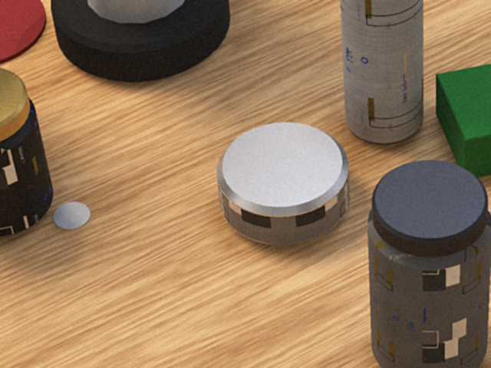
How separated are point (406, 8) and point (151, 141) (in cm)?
21.0

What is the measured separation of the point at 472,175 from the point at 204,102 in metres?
0.298

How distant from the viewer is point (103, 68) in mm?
1190

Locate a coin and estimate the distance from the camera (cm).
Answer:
(71, 216), 110.6 cm

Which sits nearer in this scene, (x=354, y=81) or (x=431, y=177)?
(x=431, y=177)

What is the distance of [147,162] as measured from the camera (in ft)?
3.739

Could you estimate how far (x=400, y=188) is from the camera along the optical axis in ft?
3.033

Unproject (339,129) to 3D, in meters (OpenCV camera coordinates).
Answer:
(0.064, -0.037, 1.148)

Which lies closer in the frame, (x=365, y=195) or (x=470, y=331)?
(x=470, y=331)

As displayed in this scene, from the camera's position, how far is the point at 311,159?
1079mm

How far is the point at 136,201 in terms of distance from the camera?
3.655 feet

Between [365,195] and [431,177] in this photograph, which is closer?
[431,177]

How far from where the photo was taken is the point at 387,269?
923 millimetres

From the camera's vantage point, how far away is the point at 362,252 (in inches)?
42.01

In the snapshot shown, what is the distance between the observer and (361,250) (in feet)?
3.506

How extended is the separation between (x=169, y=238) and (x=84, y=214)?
0.061 m

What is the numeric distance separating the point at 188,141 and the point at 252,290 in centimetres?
14.4

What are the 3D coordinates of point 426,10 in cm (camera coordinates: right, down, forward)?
(13.2, -12.7, 123.0)
